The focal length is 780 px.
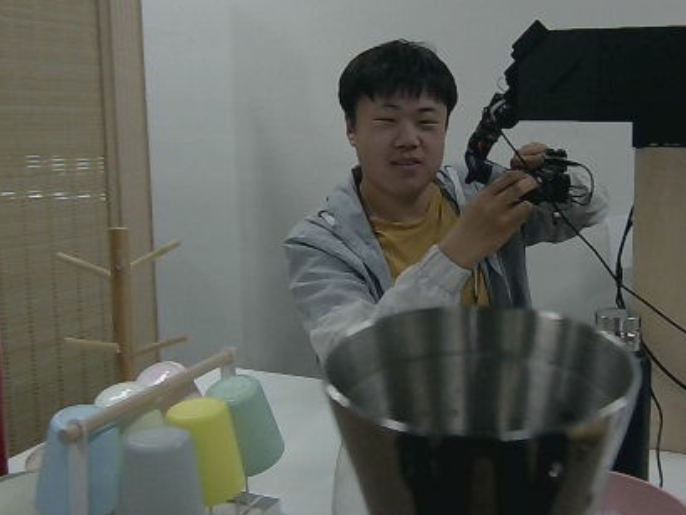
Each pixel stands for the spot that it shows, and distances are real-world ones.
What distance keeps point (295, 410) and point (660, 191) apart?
60.6cm

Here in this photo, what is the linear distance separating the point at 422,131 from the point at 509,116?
7.00 inches

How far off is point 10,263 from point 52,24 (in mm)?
525

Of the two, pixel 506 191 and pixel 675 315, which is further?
pixel 506 191

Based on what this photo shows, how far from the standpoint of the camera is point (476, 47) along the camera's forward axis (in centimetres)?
230.5

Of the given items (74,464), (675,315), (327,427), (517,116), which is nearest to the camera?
(74,464)

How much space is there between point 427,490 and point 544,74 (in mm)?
907

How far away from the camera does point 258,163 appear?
2669 millimetres

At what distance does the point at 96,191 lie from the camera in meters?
1.88

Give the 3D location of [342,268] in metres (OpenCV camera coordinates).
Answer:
(-0.001, 0.017, 1.278)

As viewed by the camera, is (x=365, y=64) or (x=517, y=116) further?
(x=365, y=64)

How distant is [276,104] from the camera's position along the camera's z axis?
102.60 inches

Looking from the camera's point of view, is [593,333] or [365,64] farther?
[365,64]

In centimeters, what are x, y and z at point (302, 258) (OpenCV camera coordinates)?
(-6.7, 0.1, 129.8)

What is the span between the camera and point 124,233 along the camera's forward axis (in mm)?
1012

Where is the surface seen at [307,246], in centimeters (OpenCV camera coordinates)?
(-5.9, -1.8, 129.7)

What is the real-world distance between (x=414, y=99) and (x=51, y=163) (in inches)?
37.15

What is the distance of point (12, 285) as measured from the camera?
1712 mm

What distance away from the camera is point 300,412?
46.08 inches

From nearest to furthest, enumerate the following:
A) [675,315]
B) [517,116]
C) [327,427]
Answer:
[675,315] < [517,116] < [327,427]

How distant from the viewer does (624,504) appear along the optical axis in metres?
0.70

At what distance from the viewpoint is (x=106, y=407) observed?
0.72 metres

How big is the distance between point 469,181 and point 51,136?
3.254ft
